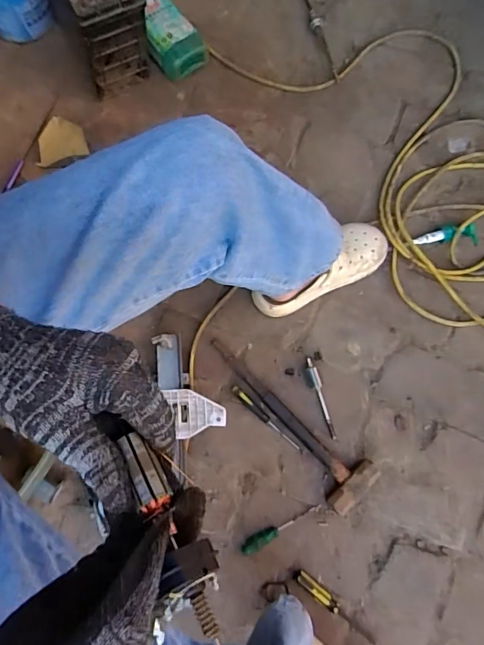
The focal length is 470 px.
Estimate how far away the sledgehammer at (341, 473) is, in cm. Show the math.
Edge pixels: (217, 339), (346, 515)
Real size across the view ~ 38.4 cm
Apparent size = sqrt((346 - 217)**2 + (515 - 339)**2) = 218 px
Depth = focal length * real size / apparent size = 470 * 38.4 / 218 = 82.8 cm
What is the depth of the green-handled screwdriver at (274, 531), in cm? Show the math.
Edge pixels: (243, 555), (320, 504)
Real size across the view ~ 15.8 cm
Apparent size = sqrt((320 - 243)**2 + (555 - 504)**2) = 92 px
Depth = focal length * real size / apparent size = 470 * 15.8 / 92 = 80.7 cm
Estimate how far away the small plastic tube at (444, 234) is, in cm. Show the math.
Edge pixels: (412, 239), (475, 236)
Real size across the view ~ 12.0 cm
Apparent size = sqrt((475 - 412)**2 + (239 - 236)**2) = 63 px
Depth = focal length * real size / apparent size = 470 * 12.0 / 63 = 89.5 cm
